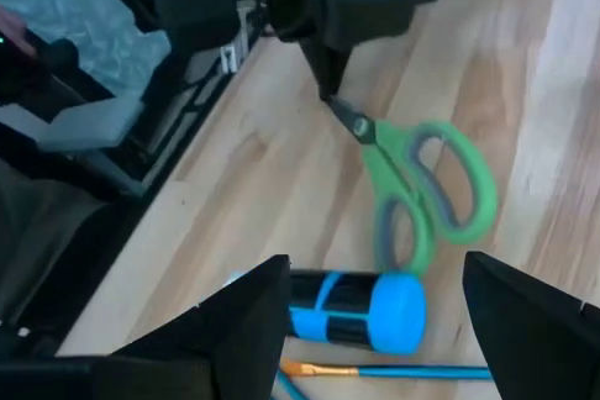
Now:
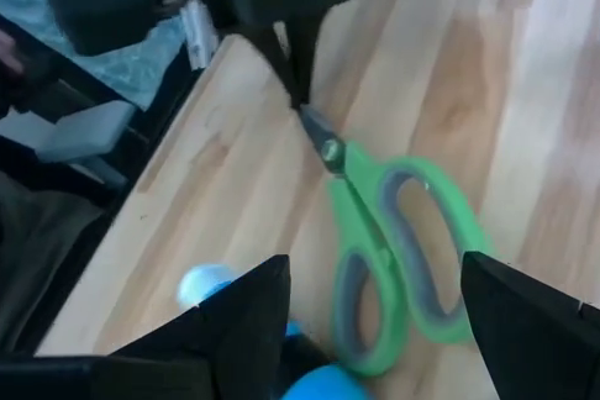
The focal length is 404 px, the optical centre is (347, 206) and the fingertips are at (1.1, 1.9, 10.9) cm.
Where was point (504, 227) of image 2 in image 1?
[522, 221]
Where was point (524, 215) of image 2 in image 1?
[538, 212]
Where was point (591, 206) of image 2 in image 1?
[591, 209]
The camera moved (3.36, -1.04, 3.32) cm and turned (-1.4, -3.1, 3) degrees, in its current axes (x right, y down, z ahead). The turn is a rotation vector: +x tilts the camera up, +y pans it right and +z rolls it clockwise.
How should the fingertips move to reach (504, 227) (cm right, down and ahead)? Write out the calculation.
In image 1: (522, 221)
Lens distortion: small
With the camera's turn undone = (522, 221) rotated by (1.4, 3.1, -3) degrees = (549, 201)
Shift in x = 549 − 504 = 45 px
Pixels from centre = 549 − 347 = 202 px
Depth = (focal length × move right − pixels from centre × move ahead) ÷ shift = (404 × 3.36 − 202 × 3.32) ÷ 45 = (1357.44 − 670.64) ÷ 45 = 686.8 ÷ 45 = 15.3 cm
Right of the camera = (x − centre x) × depth ÷ focal length = (504 − 347) × 15.3 ÷ 404 = 5.9 cm
Down from the camera = (y − centre y) × depth ÷ focal length = (227 − 206) × 15.3 ÷ 404 = 0.8 cm
Offset = (right, down, depth) − fingertips = (5.9, 0.8, 15.3) − (1.1, 1.9, 10.9) = (4.8, -1.1, 4.4) cm
Would the fingertips close on that exact spot? no
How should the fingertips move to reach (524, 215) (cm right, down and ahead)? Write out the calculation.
In image 1: (538, 212)
Lens distortion: small
With the camera's turn undone = (538, 212) rotated by (1.4, 3.1, -3) degrees = (565, 191)
Shift in x = 565 − 524 = 41 px
Pixels from centre = 565 − 347 = 218 px
Depth = (focal length × move right − pixels from centre × move ahead) ÷ shift = (404 × 3.36 − 218 × 3.32) ÷ 41 = (1357.44 − 723.76) ÷ 41 = 633.68 ÷ 41 = 15.5 cm
Right of the camera = (x − centre x) × depth ÷ focal length = (524 − 347) × 15.5 ÷ 404 = 6.8 cm
Down from the camera = (y − centre y) × depth ÷ focal length = (215 − 206) × 15.5 ÷ 404 = 0.3 cm
Offset = (right, down, depth) − fingertips = (6.8, 0.3, 15.5) − (1.1, 1.9, 10.9) = (5.7, -1.6, 4.6) cm
Would the fingertips close on that exact spot? no
